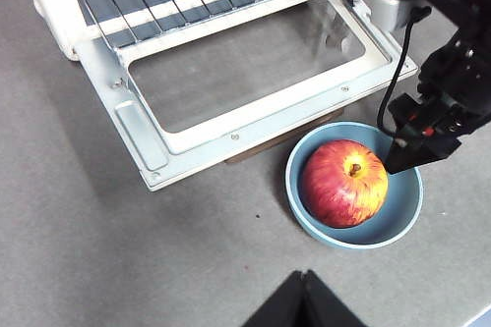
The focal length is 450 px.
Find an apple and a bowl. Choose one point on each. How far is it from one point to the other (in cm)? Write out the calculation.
Apple: pixel (344, 177), depth ≈ 36.6 cm
Bowl: pixel (397, 216), depth ≈ 39.2 cm
Difference in the image plane ≈ 5.9 cm
Depth difference = 39.2 - 36.6 = 2.6 cm
Straight-line distance = sqrt(difference in the image plane^2 + depth difference^2) = sqrt(5.9^2 + 2.6^2) = 6.4 cm
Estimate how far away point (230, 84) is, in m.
0.468
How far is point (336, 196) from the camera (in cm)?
36.1
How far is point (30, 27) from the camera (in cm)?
45.6
